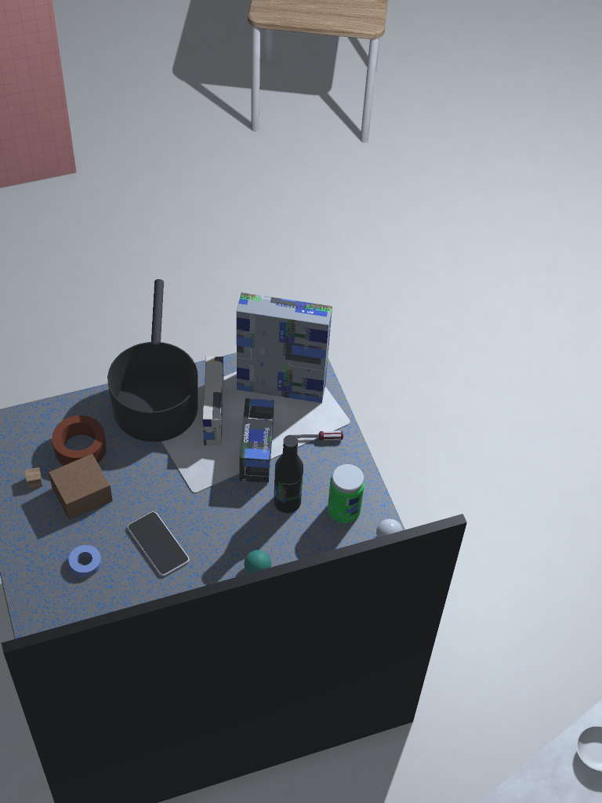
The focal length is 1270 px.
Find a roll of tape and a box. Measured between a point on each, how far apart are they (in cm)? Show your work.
Roll of tape: pixel (85, 553), depth ≈ 267.3 cm
Box: pixel (282, 346), depth ≈ 280.5 cm
Offset in the image plane ≈ 60.2 cm
Depth offset = 280.5 − 267.3 = 13.2 cm
Straight-line distance = √(offset in the image plane² + depth offset²) = √(60.2² + 13.2²) = 61.6 cm
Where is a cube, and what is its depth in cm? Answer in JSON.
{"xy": [34, 477], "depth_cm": 276.0}
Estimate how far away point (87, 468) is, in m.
2.740
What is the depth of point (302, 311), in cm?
274.1
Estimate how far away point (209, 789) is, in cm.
301.3
